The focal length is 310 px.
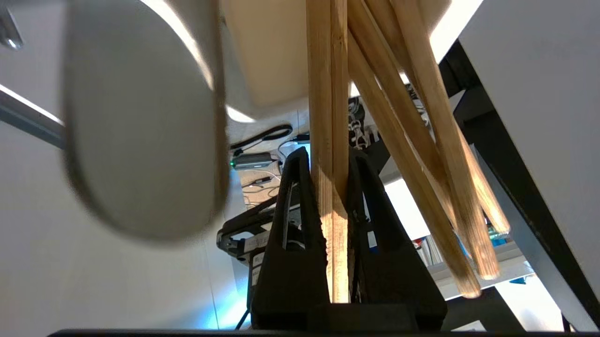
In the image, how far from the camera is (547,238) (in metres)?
0.192

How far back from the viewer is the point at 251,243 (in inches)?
14.73

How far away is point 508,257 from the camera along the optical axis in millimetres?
899

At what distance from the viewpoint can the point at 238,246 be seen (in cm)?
39.5

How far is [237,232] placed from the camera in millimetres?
372

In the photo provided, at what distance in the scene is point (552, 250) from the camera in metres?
0.191
